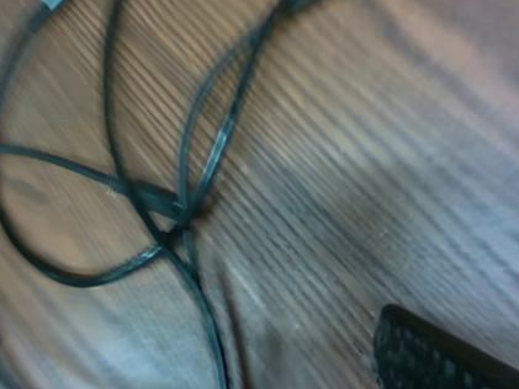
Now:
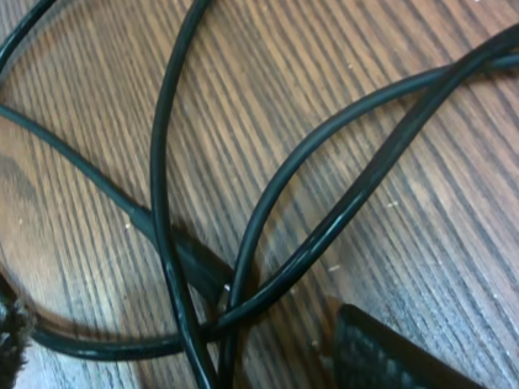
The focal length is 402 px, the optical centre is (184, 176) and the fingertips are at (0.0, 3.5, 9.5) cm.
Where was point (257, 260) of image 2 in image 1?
[192, 178]
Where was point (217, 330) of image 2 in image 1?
[175, 230]
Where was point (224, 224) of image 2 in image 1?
[171, 168]
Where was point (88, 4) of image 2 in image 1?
[38, 56]
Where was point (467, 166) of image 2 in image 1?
[307, 74]
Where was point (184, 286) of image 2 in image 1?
[145, 212]
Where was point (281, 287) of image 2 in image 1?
[207, 189]
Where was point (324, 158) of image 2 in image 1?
[217, 100]
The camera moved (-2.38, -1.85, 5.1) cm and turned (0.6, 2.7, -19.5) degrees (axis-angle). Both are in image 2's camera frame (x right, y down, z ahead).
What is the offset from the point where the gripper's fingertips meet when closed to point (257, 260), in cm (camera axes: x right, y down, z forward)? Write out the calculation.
In image 1: (192, 178)
Lens distortion: small
With the camera's turn undone = (192, 178) rotated by (-0.6, -2.7, 19.5) degrees = (172, 181)
Shift in x = 172 - 257 = -85 px
Pixels from centre = 172 - 184 = -12 px
Depth = (focal length × move right - pixels from centre × move ahead) / shift = (402 × (-2.38) - (-12) × 5.1) / (-85) = (-956.76 - (-61.2)) / (-85) = -895.56 / (-85) = 10.5 cm
Right of the camera = (x - centre x) × depth / focal length = (257 - 184) × 10.5 / 402 = 1.9 cm
Down from the camera = (y - centre y) × depth / focal length = (260 - 176) × 10.5 / 402 = 2.2 cm
Offset = (right, down, depth) - fingertips = (1.9, 2.2, 10.5) - (0.0, 3.5, 9.5) = (1.9, -1.3, 1.0) cm
Between the fingers? maybe
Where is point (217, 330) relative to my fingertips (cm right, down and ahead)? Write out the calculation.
In image 1: (175, 230)
Lens distortion: small
With the camera's turn undone = (175, 230) rotated by (-0.6, -2.7, 19.5) degrees = (138, 225)
Shift in y = 225 - 330 = -105 px
Pixels from centre = 225 - 176 = 49 px
Depth = (focal length × move down - pixels from centre × move ahead) / shift = (402 × (-1.85) - 49 × 5.1) / (-105) = (-743.7 - 249.9) / (-105) = -993.6 / (-105) = 9.5 cm
Right of the camera = (x - centre x) × depth / focal length = (217 - 184) × 9.5 / 402 = 0.8 cm
Down from the camera = (y - centre y) × depth / focal length = (330 - 176) × 9.5 / 402 = 3.6 cm
Offset = (right, down, depth) - fingertips = (0.8, 3.6, 9.5) - (0.0, 3.5, 9.5) = (0.8, 0.1, 0.0) cm
Between the fingers? yes
